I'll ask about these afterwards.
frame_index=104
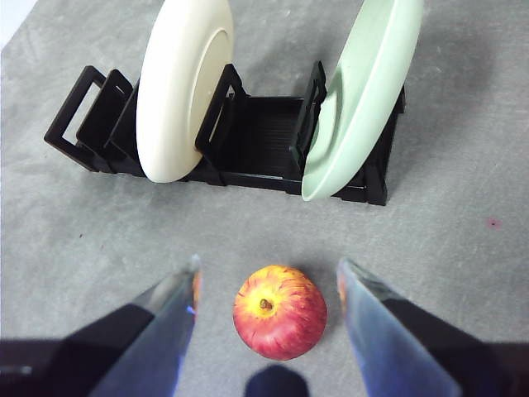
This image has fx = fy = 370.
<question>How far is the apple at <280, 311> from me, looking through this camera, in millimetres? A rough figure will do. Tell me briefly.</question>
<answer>Approximately 274 millimetres.</answer>
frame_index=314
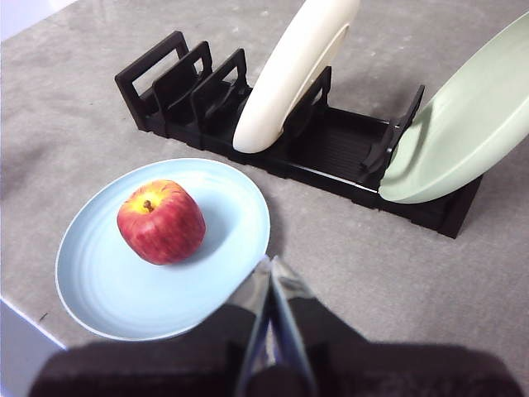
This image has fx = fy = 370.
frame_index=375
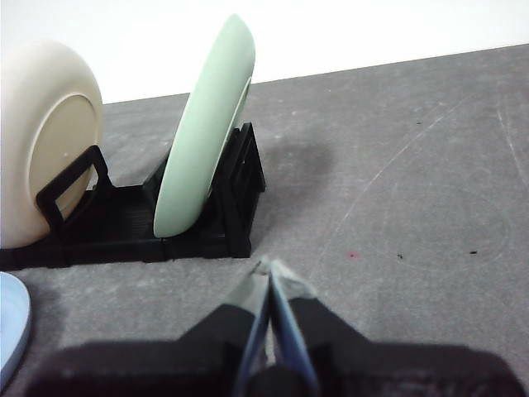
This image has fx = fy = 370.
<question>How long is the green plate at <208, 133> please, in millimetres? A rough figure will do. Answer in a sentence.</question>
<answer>It comes to about 176 millimetres.</answer>
